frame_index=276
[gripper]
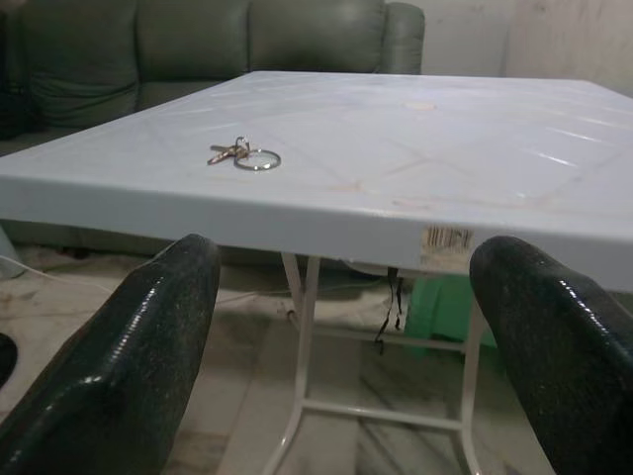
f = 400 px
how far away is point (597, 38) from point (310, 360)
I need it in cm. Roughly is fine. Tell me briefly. Roughly 109 cm.
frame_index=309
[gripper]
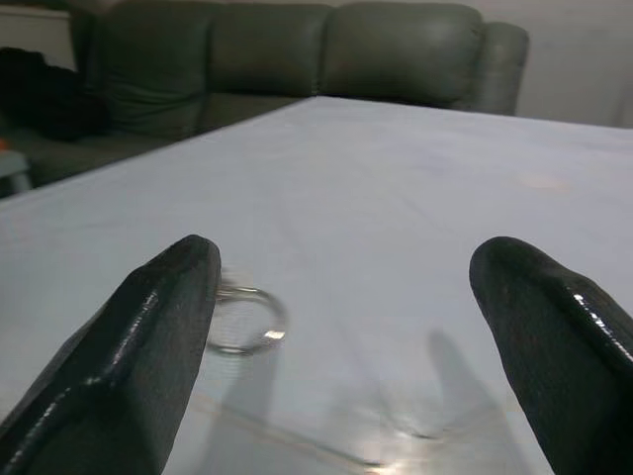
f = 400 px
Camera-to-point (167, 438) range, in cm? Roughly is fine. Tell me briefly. I'd say 7 cm.
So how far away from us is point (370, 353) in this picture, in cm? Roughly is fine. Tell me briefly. Roughly 18 cm from the viewpoint.
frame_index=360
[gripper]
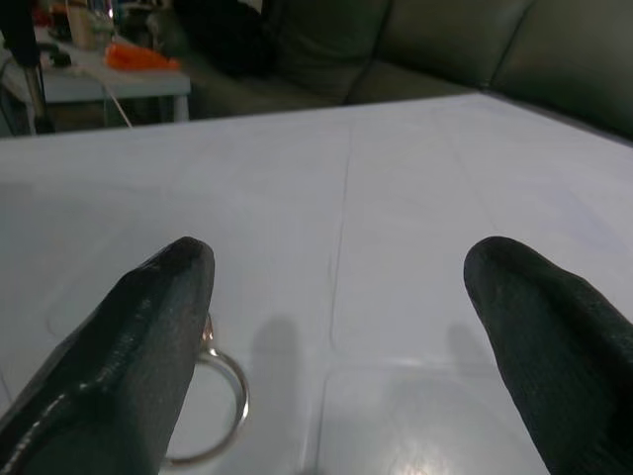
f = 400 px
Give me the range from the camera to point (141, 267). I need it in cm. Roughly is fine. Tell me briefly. Point (141, 267) sits about 8 cm away.
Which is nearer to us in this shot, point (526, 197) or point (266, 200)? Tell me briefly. Point (266, 200) is in front.
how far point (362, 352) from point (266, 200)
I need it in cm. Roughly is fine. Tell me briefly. Approximately 13 cm.
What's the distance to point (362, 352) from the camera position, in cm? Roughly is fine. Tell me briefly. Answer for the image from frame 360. Its depth is about 17 cm.
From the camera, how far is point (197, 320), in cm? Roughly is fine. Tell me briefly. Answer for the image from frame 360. It's 9 cm away.
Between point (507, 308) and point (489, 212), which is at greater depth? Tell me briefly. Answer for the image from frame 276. Point (489, 212) is deeper.
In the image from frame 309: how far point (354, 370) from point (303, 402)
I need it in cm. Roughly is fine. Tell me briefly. 3 cm or so.
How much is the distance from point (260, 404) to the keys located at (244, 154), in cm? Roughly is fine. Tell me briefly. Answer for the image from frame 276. Roughly 76 cm in a straight line.
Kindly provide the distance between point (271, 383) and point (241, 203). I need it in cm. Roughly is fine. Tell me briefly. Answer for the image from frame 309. It comes to 18 cm.
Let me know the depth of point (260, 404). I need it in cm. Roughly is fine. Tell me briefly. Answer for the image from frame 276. Around 95 cm.
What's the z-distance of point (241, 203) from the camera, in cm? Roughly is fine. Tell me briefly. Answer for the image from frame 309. 31 cm, roughly.
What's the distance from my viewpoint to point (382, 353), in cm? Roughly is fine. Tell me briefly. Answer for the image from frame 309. The camera is 18 cm from point (382, 353).
